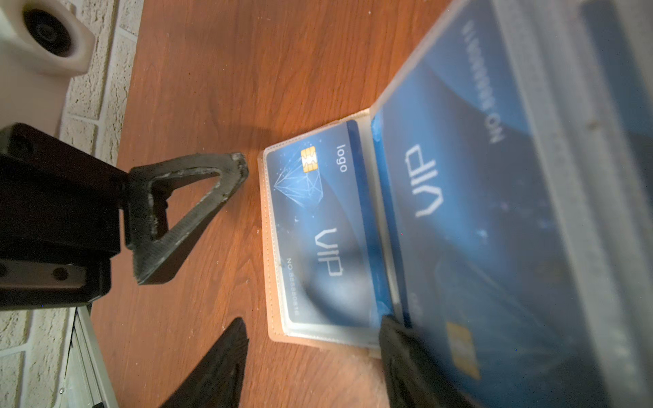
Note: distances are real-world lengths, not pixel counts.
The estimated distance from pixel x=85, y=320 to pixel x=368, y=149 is 544 mm.
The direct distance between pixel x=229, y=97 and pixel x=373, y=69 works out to 126 mm.
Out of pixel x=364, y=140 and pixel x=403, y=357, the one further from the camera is pixel x=364, y=140.
